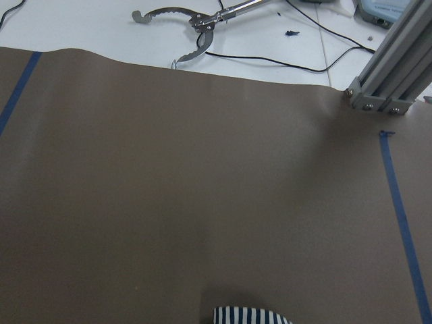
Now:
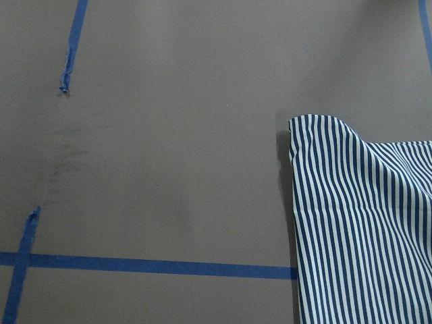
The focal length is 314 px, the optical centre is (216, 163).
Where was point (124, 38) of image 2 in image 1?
[21, 198]
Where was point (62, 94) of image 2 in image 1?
out of view
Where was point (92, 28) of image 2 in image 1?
out of view
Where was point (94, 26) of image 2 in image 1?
out of view
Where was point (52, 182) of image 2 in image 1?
out of view
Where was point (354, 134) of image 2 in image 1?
out of view
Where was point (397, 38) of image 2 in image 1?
[356, 188]
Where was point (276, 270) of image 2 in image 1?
out of view
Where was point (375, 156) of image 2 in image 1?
out of view
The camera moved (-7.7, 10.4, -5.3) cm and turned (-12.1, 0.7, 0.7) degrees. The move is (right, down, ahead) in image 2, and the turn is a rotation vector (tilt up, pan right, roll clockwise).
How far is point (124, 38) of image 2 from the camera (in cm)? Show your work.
Match in image 1: (21, 198)
Lens distortion: small
With the camera's turn undone = (21, 198) rotated by (12.1, -0.7, -0.7) degrees = (16, 134)
Parallax in x = 16 - 124 = -108 px
Pixels from centre = 16 - 216 = -200 px
Depth = (focal length * move right - pixels from centre * move ahead) / parallax = (314 * (-7.7) - (-200) * (-5.3)) / (-108) = (-2417.8 - 1060) / (-108) = -3477.8 / (-108) = 32.2 cm
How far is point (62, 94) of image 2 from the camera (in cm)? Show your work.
Match in image 1: out of view, so can't triangulate
Depth by eye: about 29.3 cm
